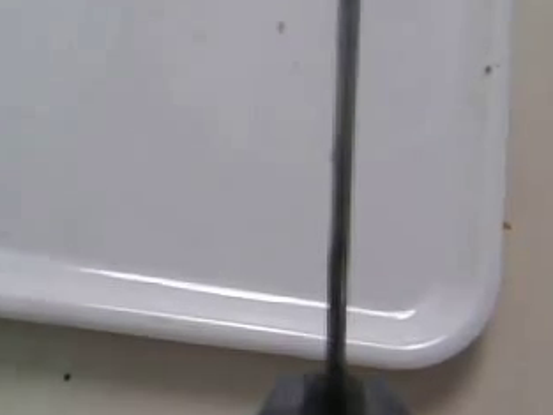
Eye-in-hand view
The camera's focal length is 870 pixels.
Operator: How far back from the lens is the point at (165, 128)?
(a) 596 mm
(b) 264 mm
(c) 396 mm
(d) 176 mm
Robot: b
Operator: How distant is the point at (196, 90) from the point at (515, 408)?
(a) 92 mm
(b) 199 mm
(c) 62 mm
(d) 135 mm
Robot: d
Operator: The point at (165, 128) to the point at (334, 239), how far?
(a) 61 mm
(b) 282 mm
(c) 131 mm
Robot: a
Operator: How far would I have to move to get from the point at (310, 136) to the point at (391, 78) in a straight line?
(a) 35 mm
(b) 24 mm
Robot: a
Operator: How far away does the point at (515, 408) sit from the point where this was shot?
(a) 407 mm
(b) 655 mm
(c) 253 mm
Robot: c
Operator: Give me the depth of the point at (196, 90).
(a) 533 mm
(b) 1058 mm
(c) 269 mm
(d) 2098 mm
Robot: c
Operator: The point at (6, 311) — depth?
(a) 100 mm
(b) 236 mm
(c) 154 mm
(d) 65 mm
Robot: b
